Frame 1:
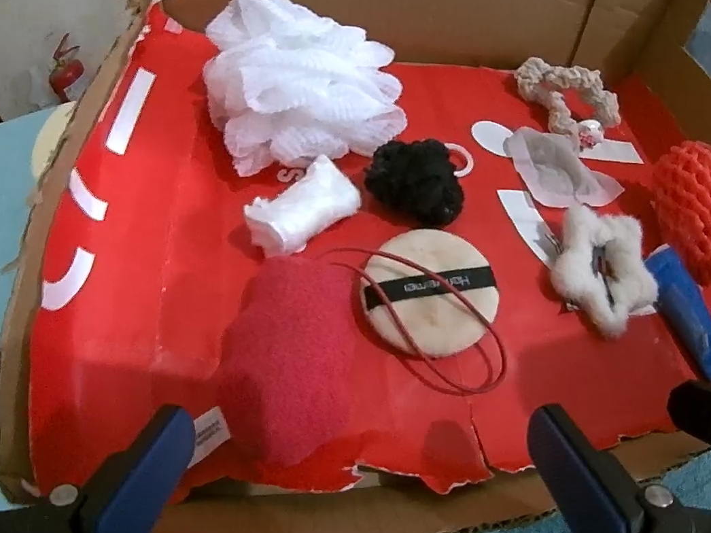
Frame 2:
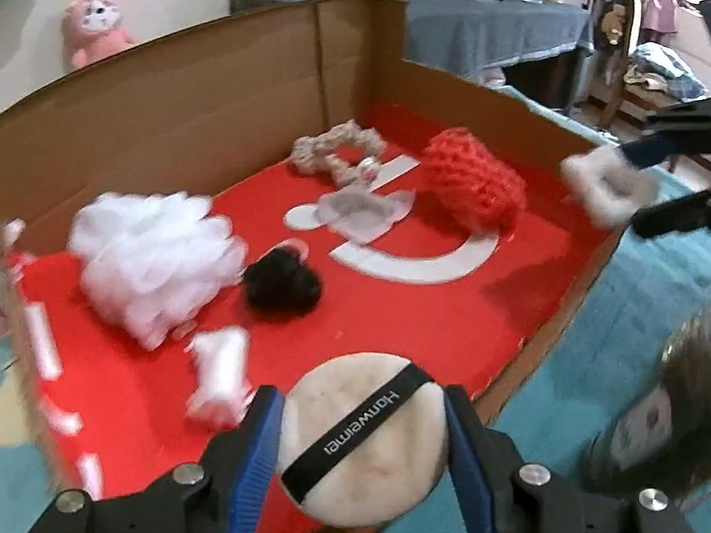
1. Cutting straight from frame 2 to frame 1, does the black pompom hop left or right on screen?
right
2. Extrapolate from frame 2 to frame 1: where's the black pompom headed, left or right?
right
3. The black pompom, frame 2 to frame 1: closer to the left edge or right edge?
right edge
